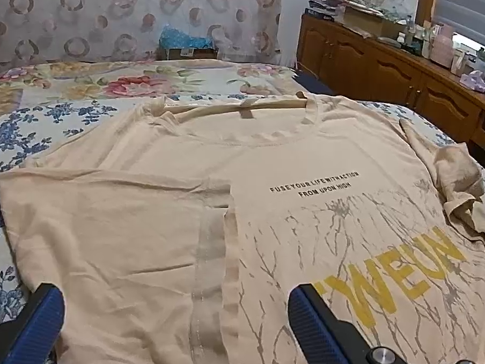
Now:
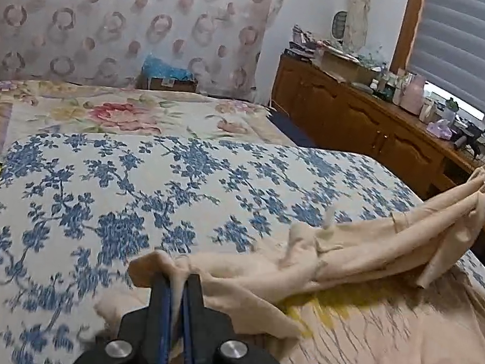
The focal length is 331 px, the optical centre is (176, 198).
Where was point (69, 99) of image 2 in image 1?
[82, 78]
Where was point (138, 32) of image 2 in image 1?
[151, 4]
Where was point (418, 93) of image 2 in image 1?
[447, 44]
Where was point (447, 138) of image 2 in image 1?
[482, 90]
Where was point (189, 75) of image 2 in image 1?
[209, 43]
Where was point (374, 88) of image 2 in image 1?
[401, 42]
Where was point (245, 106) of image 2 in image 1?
[269, 68]
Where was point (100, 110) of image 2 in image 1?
[115, 85]
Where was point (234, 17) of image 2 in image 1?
out of view
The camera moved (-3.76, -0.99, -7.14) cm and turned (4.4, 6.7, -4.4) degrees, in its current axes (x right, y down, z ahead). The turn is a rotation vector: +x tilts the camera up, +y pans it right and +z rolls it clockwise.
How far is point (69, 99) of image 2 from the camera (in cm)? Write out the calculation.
Match in image 1: (82, 78)
Lens distortion: too large to triangulate
Depth by eye ≈ 128.3 cm
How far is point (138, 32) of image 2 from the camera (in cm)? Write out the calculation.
Match in image 1: (151, 4)
Lens distortion: too large to triangulate
Depth by eye ≈ 192.8 cm
